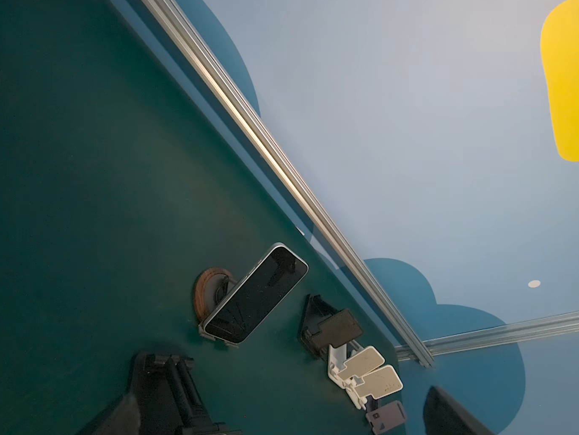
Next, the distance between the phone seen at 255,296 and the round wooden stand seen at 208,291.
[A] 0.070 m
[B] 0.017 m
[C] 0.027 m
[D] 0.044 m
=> A
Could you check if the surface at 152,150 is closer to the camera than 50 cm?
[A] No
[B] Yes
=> B
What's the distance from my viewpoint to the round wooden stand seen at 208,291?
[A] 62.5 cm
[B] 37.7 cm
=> B
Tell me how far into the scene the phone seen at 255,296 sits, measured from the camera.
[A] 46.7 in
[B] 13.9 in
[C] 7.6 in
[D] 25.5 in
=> B
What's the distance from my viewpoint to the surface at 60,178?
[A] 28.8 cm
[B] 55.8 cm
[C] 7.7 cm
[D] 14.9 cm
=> A
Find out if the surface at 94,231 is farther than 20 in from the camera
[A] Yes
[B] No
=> B
